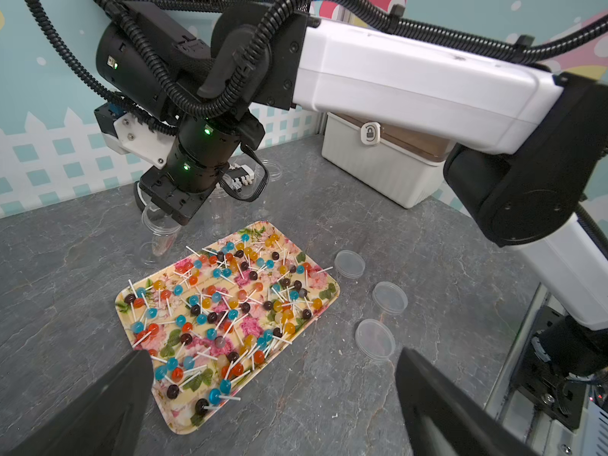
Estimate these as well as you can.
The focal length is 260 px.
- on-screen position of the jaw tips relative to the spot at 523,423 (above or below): above
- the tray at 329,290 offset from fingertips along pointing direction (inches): 11
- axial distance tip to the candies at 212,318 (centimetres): 21
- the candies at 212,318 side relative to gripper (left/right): left
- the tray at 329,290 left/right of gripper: right
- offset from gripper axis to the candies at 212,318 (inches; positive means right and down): [-3, 8]
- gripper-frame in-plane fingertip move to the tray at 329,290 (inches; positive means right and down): [4, 8]
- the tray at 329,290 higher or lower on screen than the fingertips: higher
